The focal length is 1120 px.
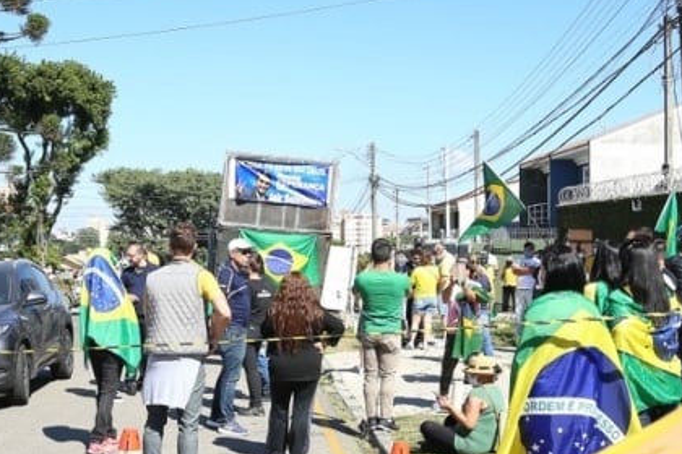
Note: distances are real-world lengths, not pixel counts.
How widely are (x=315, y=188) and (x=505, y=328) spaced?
5041 mm

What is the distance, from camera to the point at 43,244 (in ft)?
145

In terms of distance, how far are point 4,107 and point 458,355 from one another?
1259 inches

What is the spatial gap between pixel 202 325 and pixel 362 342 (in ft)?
9.40

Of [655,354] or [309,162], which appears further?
[309,162]

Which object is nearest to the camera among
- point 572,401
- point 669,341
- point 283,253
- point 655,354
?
point 572,401

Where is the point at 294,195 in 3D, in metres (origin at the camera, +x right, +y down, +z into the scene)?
(-0.87, -0.59, 21.03)

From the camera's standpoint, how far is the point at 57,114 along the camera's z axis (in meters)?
41.7

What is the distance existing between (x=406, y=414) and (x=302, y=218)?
9.10 metres

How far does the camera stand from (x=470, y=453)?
9.43m

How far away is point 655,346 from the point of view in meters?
7.28

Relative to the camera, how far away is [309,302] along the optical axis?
355 inches

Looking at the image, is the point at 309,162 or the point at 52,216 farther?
the point at 52,216

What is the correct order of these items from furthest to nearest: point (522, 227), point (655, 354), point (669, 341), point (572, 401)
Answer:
1. point (522, 227)
2. point (669, 341)
3. point (655, 354)
4. point (572, 401)

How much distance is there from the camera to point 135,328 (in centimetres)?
1153

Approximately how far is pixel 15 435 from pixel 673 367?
7.16 metres

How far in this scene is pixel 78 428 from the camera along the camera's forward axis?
1172cm

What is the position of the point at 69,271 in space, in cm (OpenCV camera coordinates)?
(-907, 150, 3720)

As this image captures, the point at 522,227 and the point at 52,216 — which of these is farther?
the point at 522,227

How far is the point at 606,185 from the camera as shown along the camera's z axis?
1776 inches

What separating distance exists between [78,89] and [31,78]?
1.77 m

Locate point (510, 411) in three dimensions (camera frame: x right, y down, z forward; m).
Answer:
(0.79, 0.86, 5.14)

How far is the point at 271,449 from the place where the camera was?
9757 mm
